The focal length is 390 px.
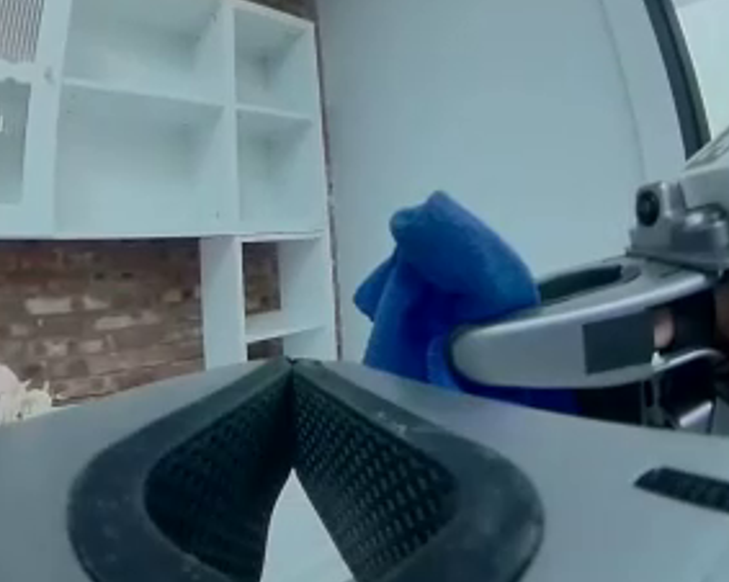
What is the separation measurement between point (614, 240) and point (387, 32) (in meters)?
0.982

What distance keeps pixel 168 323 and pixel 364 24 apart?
1259 mm

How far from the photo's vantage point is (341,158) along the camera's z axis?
1430mm

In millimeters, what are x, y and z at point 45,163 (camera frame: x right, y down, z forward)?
(-577, -201, 527)

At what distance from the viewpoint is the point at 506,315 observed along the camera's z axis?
0.156 meters

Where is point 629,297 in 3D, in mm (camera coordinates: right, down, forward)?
(97, 7, 137)

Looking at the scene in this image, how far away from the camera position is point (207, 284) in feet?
3.289

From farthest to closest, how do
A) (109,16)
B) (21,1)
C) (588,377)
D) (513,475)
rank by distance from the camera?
(109,16) > (21,1) > (588,377) > (513,475)

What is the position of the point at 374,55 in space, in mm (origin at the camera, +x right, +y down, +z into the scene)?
(66, -836, 1231)

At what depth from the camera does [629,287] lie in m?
0.146

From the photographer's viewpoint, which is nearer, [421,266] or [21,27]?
[421,266]

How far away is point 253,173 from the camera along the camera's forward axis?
112.2 centimetres

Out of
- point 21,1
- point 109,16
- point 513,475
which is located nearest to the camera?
point 513,475

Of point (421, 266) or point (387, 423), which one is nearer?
point (387, 423)

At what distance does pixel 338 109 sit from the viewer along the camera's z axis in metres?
1.390

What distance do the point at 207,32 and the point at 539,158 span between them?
0.972 m

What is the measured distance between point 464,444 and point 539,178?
105.8cm

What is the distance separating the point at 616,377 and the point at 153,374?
3.778ft

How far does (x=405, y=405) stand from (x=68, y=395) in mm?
1127

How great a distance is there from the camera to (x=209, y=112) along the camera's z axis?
0.819m

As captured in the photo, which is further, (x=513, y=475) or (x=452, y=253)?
(x=452, y=253)

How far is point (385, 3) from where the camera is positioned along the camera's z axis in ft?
3.758

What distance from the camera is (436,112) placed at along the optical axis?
1134 millimetres
